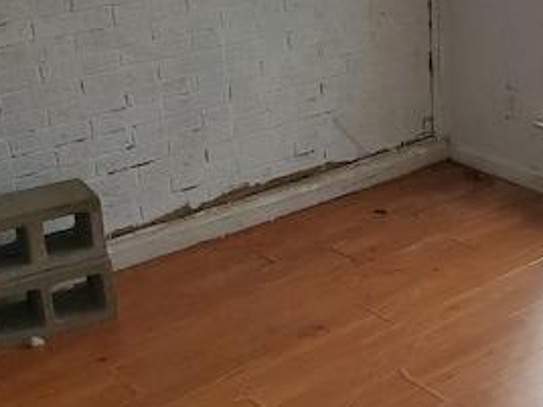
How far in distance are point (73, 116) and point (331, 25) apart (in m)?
0.97

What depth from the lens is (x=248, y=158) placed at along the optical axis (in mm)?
3561

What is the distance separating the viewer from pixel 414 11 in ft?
12.4

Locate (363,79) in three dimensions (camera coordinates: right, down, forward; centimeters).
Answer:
(33, -45, 375)

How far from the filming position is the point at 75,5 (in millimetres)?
3065

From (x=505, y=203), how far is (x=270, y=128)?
0.87 metres

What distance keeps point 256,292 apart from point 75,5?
993 mm

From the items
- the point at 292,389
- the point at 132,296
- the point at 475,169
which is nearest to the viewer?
the point at 292,389

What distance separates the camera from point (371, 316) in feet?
9.63

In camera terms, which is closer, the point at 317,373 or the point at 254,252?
the point at 317,373

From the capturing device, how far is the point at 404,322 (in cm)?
288

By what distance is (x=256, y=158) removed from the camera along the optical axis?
11.8ft

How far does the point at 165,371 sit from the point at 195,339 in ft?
0.57

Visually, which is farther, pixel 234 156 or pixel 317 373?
pixel 234 156

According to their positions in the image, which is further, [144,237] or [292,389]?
[144,237]

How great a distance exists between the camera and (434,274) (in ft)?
10.3

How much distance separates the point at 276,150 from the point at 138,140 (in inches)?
21.0

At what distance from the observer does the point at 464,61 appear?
3.84 m

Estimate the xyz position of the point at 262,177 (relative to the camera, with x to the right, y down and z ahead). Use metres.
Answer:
(-0.03, -0.09, 3.62)

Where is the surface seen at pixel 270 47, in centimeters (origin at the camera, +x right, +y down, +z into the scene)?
(0, -52, 347)

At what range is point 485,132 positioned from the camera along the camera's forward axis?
387 centimetres

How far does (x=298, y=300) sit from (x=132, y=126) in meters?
0.76

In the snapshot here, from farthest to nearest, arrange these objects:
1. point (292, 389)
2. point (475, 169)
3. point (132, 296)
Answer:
1. point (475, 169)
2. point (132, 296)
3. point (292, 389)
